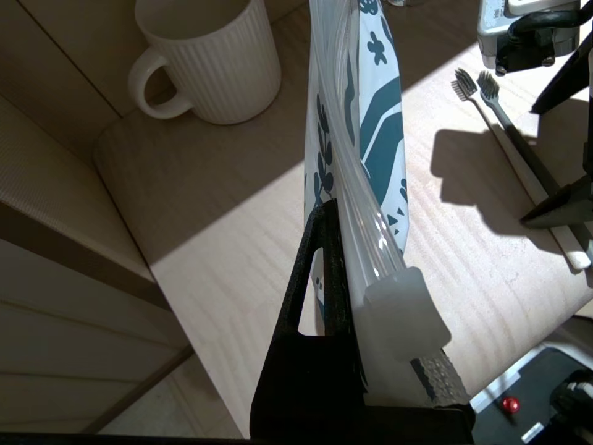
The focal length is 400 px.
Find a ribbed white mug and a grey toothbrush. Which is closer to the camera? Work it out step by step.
Ribbed white mug: at (229, 68), depth ≈ 29.6 cm
Grey toothbrush: at (490, 88), depth ≈ 32.6 cm
Comparison: 29.6 < 32.6
Answer: ribbed white mug
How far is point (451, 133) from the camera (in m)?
0.321
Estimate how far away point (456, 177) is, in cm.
30.6
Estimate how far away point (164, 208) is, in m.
0.334
